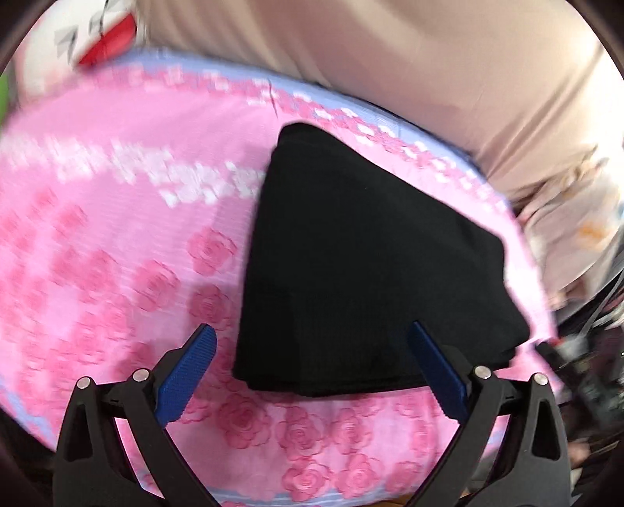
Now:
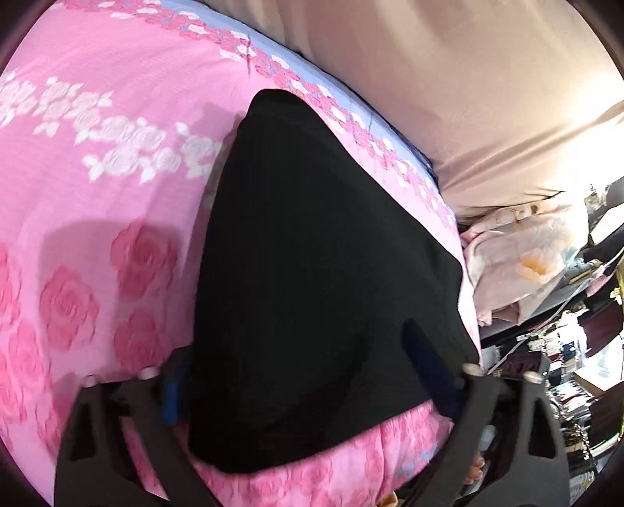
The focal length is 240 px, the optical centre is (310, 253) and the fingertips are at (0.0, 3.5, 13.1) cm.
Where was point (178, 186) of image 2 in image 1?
[234, 204]
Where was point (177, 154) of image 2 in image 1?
[230, 183]
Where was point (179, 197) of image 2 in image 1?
[236, 210]
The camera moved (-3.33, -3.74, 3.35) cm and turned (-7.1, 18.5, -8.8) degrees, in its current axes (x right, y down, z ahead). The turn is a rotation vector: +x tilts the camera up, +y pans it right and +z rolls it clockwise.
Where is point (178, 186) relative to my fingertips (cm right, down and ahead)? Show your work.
In image 1: (234, 204)
Lens distortion: too large to triangulate
Depth ~ 12.4 cm
Right of the camera ~ -7.9 cm
Down from the camera ~ -4.0 cm
Offset = (right, down, depth) - fingertips = (-7.9, -4.0, 12.4) - (0.0, 3.5, 13.1) = (-7.9, -7.5, -0.7) cm
Between the fingers? no
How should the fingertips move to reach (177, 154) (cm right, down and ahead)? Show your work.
In image 1: (230, 183)
Lens distortion: too large to triangulate
Depth ~ 13.0 cm
Right of the camera ~ -8.7 cm
Down from the camera ~ -6.5 cm
Offset = (right, down, depth) - fingertips = (-8.7, -6.5, 13.0) - (0.0, 3.5, 13.1) = (-8.7, -10.0, -0.1) cm
Between the fingers? no
